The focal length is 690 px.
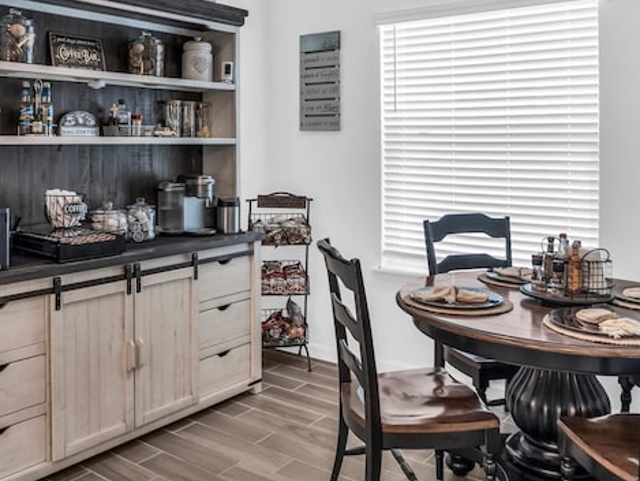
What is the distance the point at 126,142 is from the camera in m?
3.17

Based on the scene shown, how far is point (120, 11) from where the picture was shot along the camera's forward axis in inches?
123

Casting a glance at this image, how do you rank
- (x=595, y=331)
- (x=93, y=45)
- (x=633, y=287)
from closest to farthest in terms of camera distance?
1. (x=595, y=331)
2. (x=633, y=287)
3. (x=93, y=45)

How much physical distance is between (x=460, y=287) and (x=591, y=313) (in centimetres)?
52

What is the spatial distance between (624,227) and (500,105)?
858mm

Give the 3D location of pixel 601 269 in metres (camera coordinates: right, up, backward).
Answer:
(0.98, -0.10, -2.48)

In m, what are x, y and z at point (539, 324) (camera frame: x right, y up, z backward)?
(0.68, -0.26, -2.20)

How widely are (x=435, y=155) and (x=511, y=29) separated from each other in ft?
2.49

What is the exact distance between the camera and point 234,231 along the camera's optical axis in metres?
3.58

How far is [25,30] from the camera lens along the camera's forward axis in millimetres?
2775

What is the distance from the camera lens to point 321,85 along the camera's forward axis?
13.7 ft

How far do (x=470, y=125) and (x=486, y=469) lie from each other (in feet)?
6.68

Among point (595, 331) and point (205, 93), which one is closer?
point (595, 331)

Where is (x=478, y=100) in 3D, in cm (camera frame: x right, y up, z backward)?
(84, 74, -369)

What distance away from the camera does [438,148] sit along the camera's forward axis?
3.85 m

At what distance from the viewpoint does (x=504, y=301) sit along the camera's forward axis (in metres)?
2.48

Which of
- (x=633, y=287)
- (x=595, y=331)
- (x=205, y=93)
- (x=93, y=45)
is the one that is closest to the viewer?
(x=595, y=331)

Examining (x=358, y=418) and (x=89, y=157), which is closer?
(x=358, y=418)

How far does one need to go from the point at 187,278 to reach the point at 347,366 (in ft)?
3.58

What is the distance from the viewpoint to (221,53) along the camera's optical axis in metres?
3.70

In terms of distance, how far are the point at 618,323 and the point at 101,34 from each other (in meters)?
2.65

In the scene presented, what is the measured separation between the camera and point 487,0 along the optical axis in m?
3.53

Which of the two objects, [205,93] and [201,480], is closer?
[201,480]
